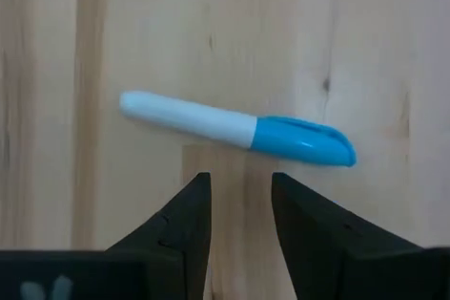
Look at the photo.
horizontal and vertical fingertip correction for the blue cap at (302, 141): Right: 22mm and up: 13mm.
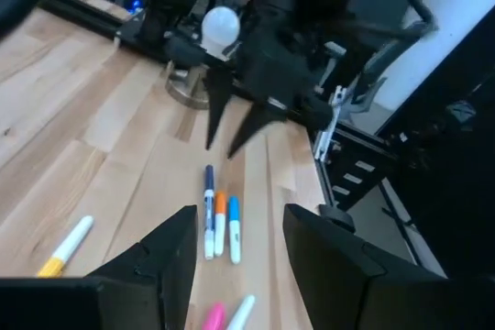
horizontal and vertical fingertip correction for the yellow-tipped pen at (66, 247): Left: 135mm and down: 90mm.
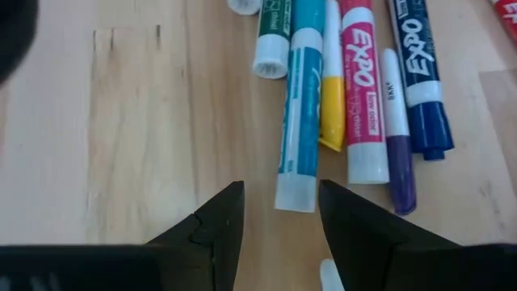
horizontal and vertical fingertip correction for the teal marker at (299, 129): Right: 8mm and up: 21mm.
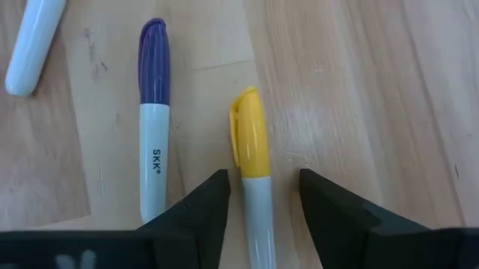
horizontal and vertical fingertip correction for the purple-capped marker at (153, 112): Left: 41mm and up: 34mm.
